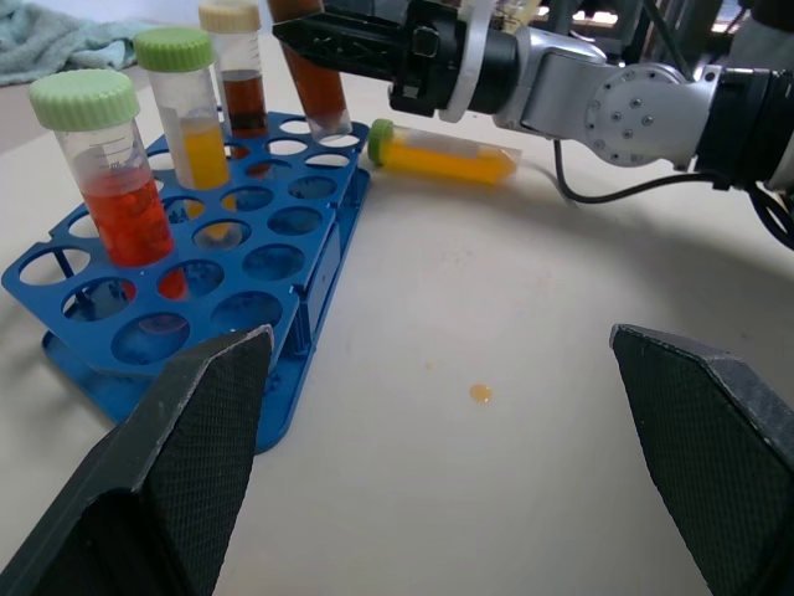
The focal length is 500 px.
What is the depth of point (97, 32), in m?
0.55
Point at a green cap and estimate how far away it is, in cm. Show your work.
Pixel: (380, 142)
Endpoints: (371, 160), (386, 119)
Size in pixels = √((386 - 371)² + (160 - 119)²) = 44 px
Physical size ≈ 3.2 cm
Depth = focal length · physical size / size in pixels = 500 · 3.2 / 44 = 36.4 cm
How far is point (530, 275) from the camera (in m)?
0.29
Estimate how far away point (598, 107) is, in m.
0.29
